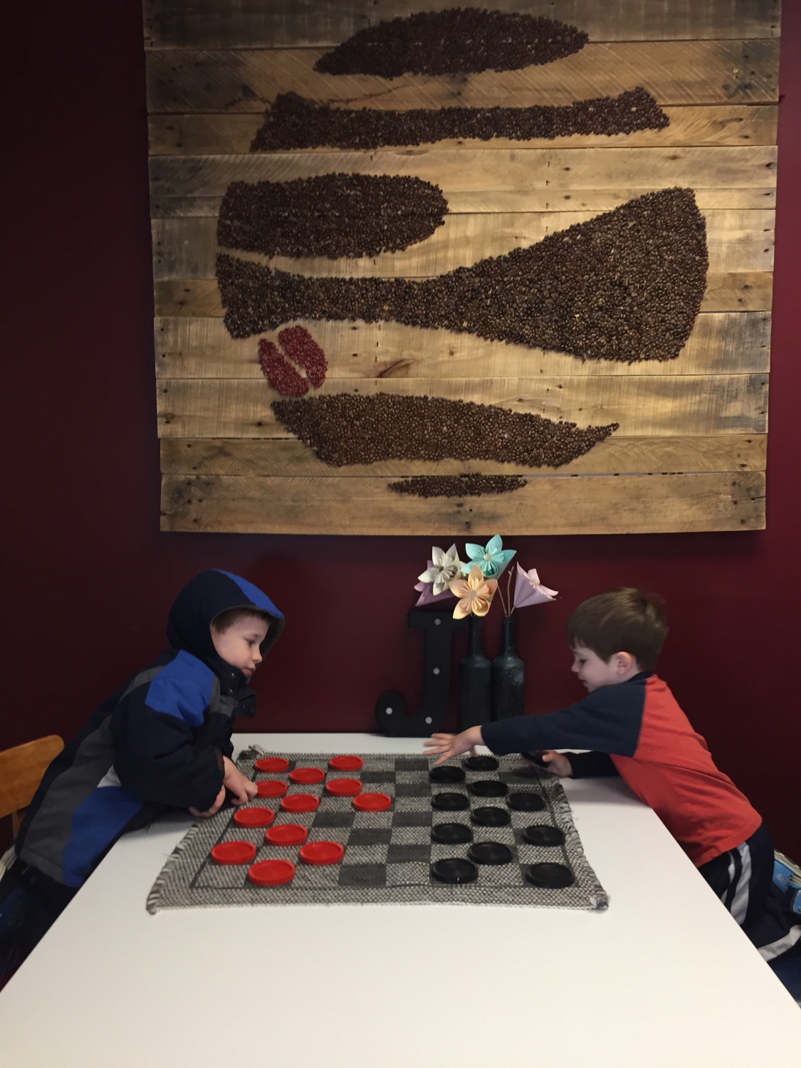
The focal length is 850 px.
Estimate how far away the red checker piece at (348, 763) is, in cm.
147.1
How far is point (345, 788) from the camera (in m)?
1.355
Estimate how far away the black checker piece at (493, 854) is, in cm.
111.3
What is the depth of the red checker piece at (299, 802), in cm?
128.4
